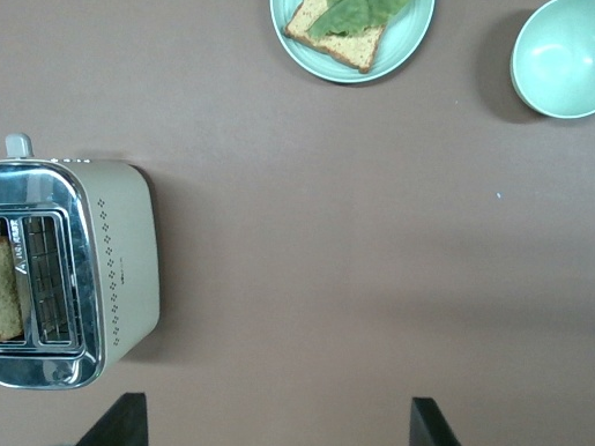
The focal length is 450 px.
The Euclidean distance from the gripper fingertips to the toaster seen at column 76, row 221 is 37.9 centimetres.
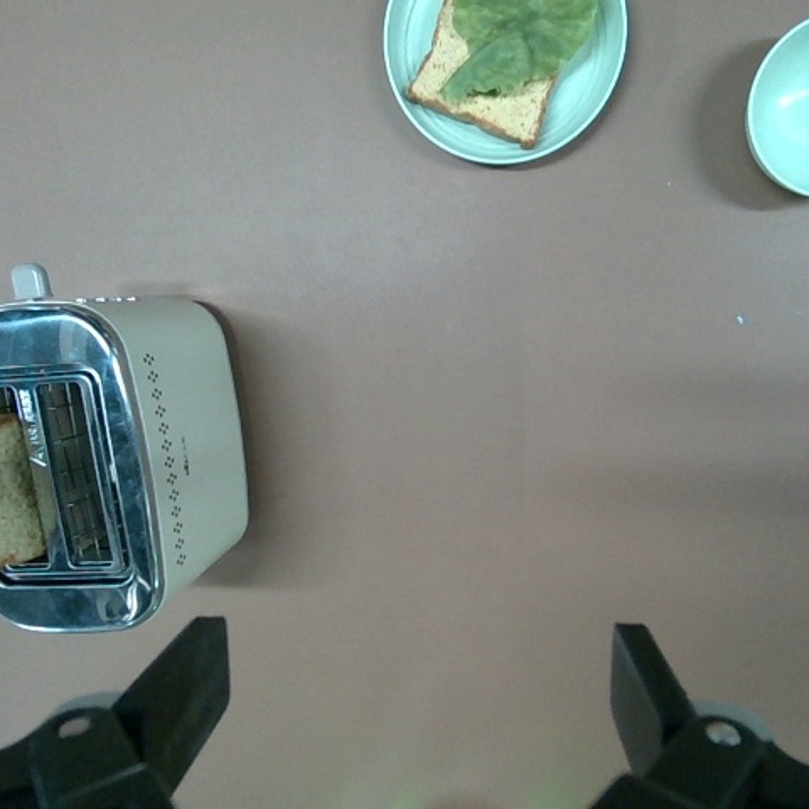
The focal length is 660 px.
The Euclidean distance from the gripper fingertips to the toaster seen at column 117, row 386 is 38.3 centimetres.
